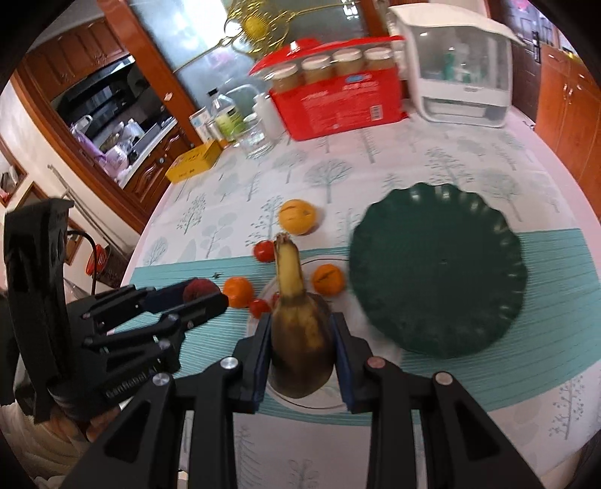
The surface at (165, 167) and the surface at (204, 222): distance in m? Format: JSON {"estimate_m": 1.39}
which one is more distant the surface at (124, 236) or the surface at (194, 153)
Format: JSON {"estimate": "surface at (124, 236)"}
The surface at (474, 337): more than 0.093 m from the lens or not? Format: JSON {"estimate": true}
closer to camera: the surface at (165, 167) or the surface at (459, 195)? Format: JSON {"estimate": "surface at (459, 195)"}
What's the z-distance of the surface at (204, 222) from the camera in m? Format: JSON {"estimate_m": 0.46}
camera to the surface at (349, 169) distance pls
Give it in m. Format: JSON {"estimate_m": 0.40}
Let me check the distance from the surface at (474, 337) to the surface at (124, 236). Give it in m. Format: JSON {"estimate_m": 1.80}
